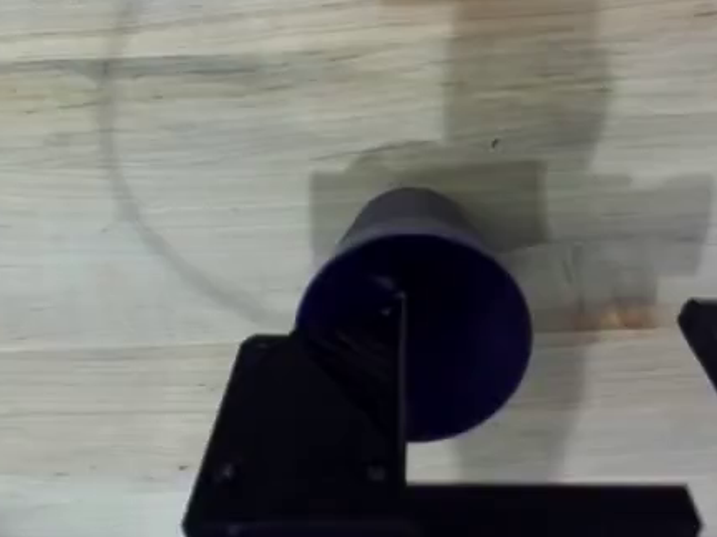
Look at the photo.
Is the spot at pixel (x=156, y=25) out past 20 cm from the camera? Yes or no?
yes

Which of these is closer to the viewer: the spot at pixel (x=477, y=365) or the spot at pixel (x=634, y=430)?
From the camera's viewpoint, the closer of the spot at pixel (x=477, y=365) and the spot at pixel (x=634, y=430) is the spot at pixel (x=477, y=365).

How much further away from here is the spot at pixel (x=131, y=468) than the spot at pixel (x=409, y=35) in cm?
From the camera, the spot at pixel (x=131, y=468) is more distant than the spot at pixel (x=409, y=35) by 8.9 cm.

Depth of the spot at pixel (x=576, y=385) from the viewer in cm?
The spot at pixel (x=576, y=385) sits 31.1 cm from the camera.

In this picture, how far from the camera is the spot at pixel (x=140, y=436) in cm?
The spot at pixel (x=140, y=436) sits 34.1 cm from the camera.

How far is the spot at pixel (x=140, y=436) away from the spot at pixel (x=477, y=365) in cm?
Straight-line distance, the spot at pixel (x=140, y=436) to the spot at pixel (x=477, y=365): 22.0 cm.

